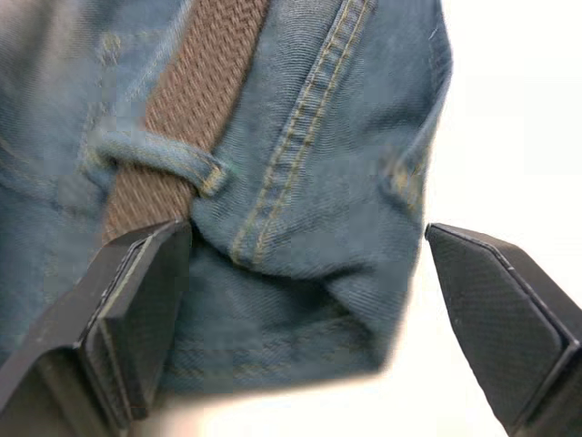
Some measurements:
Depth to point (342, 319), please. It's 10.3 cm away.
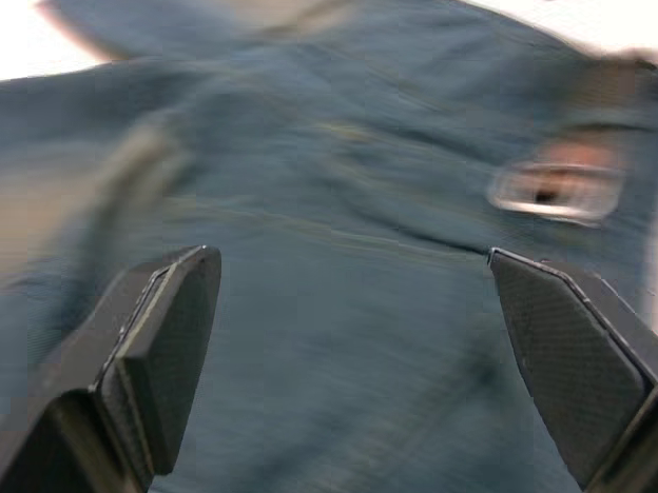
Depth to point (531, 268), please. It's 8.4 cm away.
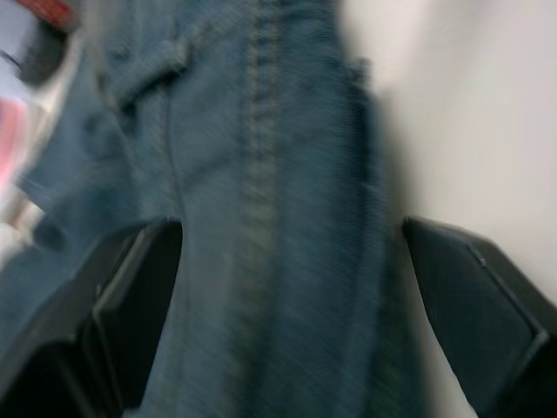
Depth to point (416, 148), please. It's 10.6 cm away.
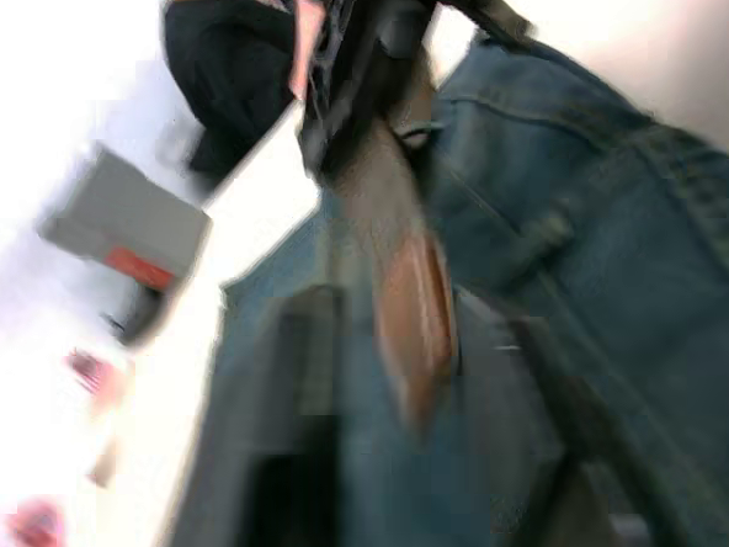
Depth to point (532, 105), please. It's 25.8 cm away.
